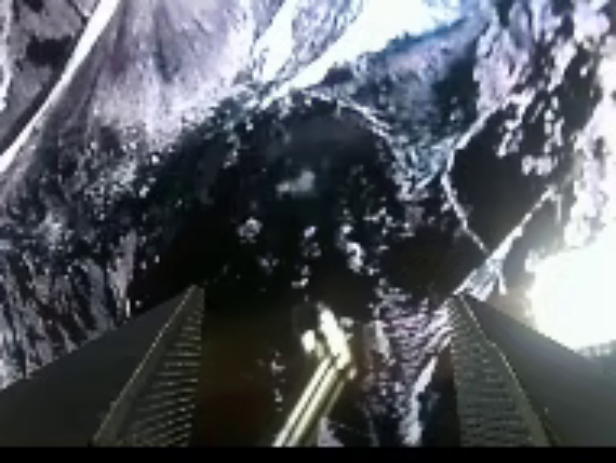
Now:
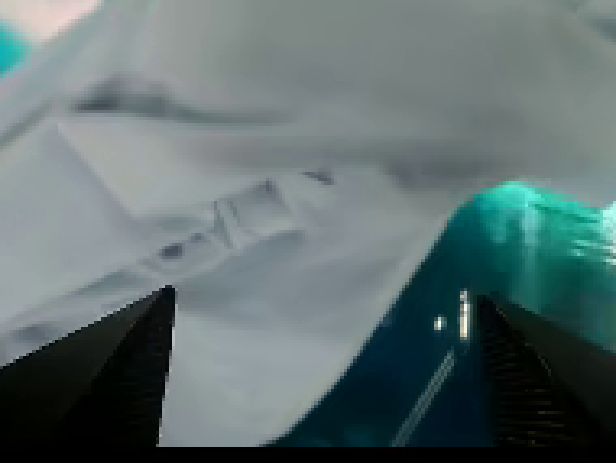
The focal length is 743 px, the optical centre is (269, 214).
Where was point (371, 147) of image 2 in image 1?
out of view
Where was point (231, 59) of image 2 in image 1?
out of view
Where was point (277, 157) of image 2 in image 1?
out of view
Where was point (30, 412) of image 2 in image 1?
on the gripper
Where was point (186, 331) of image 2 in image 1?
out of view
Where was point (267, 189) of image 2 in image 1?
out of view
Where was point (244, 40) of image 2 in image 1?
out of view
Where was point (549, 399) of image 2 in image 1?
on the gripper
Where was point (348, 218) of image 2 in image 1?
out of view
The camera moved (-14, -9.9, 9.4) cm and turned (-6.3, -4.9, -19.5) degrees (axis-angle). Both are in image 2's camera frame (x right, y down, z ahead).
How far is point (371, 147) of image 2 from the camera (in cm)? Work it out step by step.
Match in image 1: out of view, so can't triangulate
Depth by eye ≈ 26.3 cm
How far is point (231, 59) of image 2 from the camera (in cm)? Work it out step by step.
Match in image 1: out of view, so can't triangulate
Depth by eye ≈ 27.1 cm
